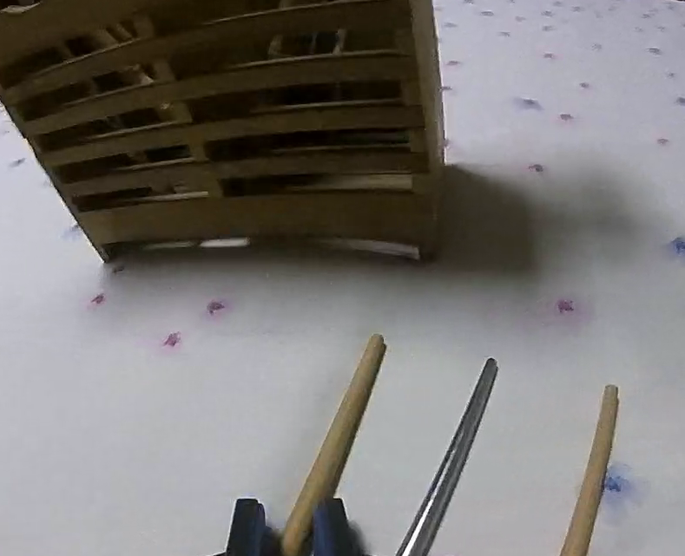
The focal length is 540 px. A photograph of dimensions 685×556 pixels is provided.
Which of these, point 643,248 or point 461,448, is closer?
point 461,448

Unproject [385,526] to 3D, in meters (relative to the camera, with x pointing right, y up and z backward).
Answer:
(0.011, -0.057, -0.115)

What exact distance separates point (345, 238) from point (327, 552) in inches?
4.42

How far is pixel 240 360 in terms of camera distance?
159 mm

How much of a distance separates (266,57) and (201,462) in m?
0.114

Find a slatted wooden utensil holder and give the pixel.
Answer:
[238,131]

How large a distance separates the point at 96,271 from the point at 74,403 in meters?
0.068

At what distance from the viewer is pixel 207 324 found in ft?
0.566

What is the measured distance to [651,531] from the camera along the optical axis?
0.101 metres

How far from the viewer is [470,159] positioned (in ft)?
0.713

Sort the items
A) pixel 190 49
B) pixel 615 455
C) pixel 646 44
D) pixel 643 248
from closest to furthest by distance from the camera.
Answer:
pixel 615 455
pixel 190 49
pixel 643 248
pixel 646 44

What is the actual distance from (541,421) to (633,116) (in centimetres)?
18.4

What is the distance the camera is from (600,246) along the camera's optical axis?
0.558 feet

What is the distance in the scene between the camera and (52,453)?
0.145 meters

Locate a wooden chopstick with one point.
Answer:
[346, 417]

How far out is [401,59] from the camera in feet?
0.436

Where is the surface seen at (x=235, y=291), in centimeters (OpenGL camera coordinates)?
(-3.6, -0.4, -18.1)

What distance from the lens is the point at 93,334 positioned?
180 mm

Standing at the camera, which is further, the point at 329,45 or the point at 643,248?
the point at 643,248

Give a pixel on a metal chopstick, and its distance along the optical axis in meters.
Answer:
(459, 443), 0.128 meters
